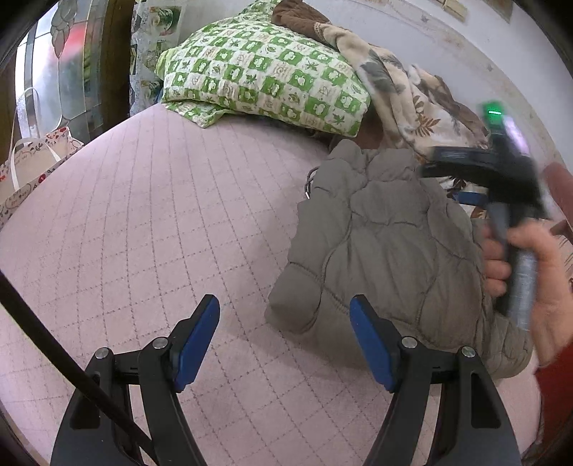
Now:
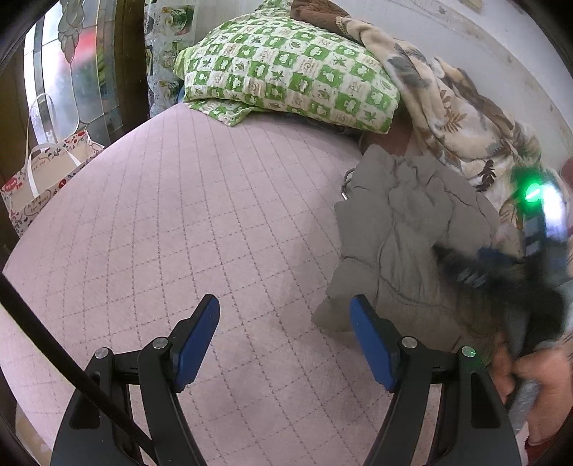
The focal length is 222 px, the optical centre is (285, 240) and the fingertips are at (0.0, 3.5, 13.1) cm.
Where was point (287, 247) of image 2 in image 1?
[246, 243]
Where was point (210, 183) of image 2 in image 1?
[179, 182]
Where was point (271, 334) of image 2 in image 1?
[227, 325]
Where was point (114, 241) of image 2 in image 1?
[86, 235]
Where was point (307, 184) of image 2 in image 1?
[271, 184]
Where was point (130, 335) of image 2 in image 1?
[96, 323]
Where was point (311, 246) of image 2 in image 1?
[270, 243]
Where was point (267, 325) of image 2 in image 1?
[223, 317]
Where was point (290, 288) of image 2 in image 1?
[247, 282]
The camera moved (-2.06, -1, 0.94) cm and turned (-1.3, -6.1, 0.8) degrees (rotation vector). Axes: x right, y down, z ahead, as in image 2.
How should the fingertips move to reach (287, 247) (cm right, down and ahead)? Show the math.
Same point in image 1: (246, 243)
Lens distortion: small
Corrected for the turn = (246, 243) rotated by (1.3, 6.1, -0.8) degrees = (270, 238)
Shift in x = 270 − 287 = -17 px
Pixels from centre = 270 − 285 = -15 px
Depth = (focal length × move right − pixels from centre × move ahead) / shift = (222 × (-2.06) − (-15) × 0.94) / (-17) = (-457.32 − (-14.1)) / (-17) = -443.22 / (-17) = 26.1 cm
Right of the camera = (x − centre x) × depth / focal length = (287 − 285) × 26.1 / 222 = 0.2 cm
Down from the camera = (y − centre y) × depth / focal length = (247 − 240) × 26.1 / 222 = 0.8 cm
From the fingertips = (right, down, depth) − fingertips = (0.2, 0.8, 26.1) − (0.0, 3.5, 13.1) = (0.2, -2.7, 13.0) cm
Is that point where the fingertips would close? no
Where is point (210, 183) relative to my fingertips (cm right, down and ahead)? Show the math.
Same point in image 1: (179, 182)
Lens distortion: too large to triangulate
Depth ≈ 30.7 cm
Right of the camera ≈ -11.0 cm
Down from the camera ≈ -8.4 cm
From the fingertips = (right, down, depth) − fingertips = (-11.0, -8.4, 30.7) − (0.0, 3.5, 13.1) = (-11.0, -11.9, 17.6) cm
Is that point where the fingertips would close? no
